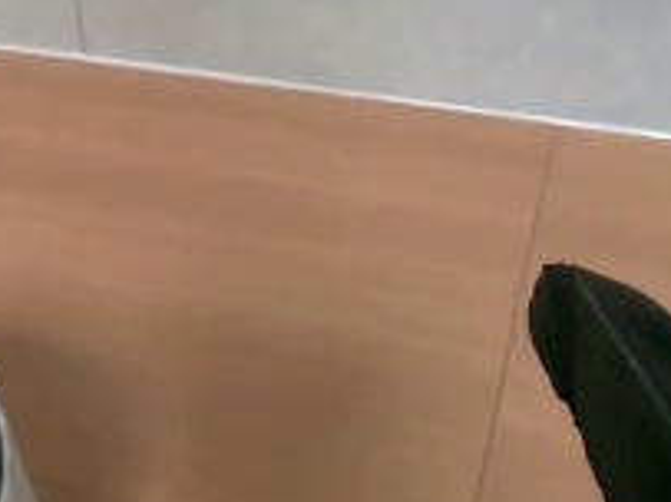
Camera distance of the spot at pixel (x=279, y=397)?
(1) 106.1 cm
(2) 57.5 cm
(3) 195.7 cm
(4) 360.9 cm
2
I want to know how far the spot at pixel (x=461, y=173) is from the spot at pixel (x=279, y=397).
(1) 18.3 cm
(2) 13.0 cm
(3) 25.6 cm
1
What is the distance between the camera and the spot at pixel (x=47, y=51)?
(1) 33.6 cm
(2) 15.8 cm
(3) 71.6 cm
3
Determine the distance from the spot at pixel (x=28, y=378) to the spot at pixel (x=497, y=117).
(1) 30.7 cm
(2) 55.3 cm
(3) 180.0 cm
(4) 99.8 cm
1
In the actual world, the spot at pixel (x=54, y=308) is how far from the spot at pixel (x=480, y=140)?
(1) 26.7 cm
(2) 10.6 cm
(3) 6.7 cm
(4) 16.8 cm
1
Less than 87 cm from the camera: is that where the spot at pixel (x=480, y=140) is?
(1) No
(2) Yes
2
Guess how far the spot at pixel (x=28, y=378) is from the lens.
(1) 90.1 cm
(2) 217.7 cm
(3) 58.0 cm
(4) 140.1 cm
3
